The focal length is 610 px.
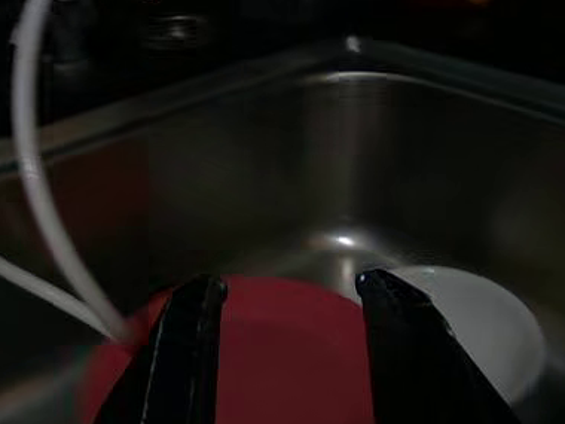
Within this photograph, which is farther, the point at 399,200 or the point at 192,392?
the point at 399,200

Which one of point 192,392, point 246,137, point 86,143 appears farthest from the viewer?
point 246,137

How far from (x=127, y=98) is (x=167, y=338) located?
15.06 inches

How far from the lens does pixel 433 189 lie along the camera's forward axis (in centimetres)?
51.1

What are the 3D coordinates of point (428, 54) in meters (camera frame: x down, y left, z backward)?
(-0.131, -0.121, -0.509)

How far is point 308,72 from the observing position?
1.701 feet

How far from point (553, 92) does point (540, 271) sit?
13.0 cm

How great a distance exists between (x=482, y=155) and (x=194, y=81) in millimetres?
230

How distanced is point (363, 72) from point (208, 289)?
17.71 inches

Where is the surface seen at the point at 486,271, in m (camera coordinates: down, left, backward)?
(0.048, -0.164, -0.494)

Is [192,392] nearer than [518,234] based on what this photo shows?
Yes

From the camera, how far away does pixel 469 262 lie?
50.4cm

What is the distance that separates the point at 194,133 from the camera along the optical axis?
1.514ft

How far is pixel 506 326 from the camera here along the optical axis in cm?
45.4

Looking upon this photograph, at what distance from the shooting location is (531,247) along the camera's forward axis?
46.0cm

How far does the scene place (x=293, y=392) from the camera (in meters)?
0.381

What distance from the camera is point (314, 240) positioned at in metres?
0.555

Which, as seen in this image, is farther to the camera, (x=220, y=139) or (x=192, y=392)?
(x=220, y=139)

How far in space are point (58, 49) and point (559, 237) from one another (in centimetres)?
38.8

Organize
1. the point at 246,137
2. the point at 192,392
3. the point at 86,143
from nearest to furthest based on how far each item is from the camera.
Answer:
the point at 192,392, the point at 86,143, the point at 246,137

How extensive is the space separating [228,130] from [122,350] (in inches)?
7.49

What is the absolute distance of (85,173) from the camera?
416mm

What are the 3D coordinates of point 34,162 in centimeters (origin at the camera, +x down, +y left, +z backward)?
(-2.4, 11.9, -28.5)
